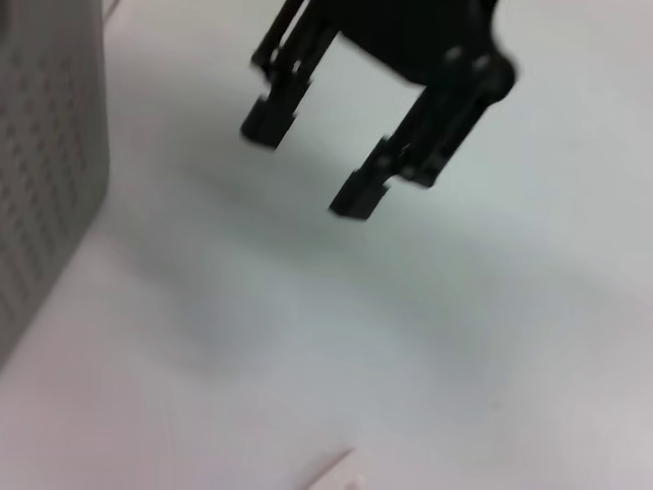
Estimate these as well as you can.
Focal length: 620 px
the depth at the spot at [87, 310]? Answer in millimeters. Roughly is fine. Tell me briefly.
It's 283 millimetres away.
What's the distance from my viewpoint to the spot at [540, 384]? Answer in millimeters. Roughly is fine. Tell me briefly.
Somewhere near 320 millimetres.
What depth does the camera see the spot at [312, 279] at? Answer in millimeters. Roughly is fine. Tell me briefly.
Looks like 317 millimetres.
